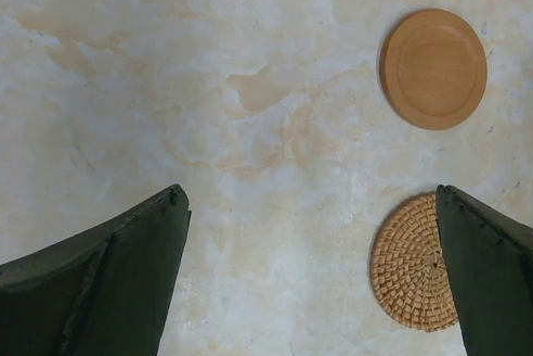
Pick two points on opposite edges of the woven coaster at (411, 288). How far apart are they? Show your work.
Real span ≈ 9.6 cm
Edge pixels: (397, 208), (419, 327)
Apparent span = √((419 - 397)² + (327 - 208)²) = 121 px
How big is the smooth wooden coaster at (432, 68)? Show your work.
Real span ≈ 8.9 cm
Edge pixels: (433, 10), (433, 129)
Apparent span = 129 - 10 = 119 px
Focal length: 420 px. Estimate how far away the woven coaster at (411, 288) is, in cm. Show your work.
Distance = focal length · real span / apparent span = 420 · 9.6 / 121 = 33.3 cm
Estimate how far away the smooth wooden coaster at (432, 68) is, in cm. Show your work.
Distance = focal length · real span / apparent span = 420 · 8.9 / 119 = 31.4 cm
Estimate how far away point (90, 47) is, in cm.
25.2
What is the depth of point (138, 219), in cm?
11.0
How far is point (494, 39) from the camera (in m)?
0.337
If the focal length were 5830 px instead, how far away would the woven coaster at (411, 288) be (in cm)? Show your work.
Distance = focal length · real span / apparent span = 5830 · 9.6 / 121 = 462.5 cm
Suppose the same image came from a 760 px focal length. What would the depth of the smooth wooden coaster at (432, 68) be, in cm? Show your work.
Distance = focal length · real span / apparent span = 760 · 8.9 / 119 = 56.8 cm
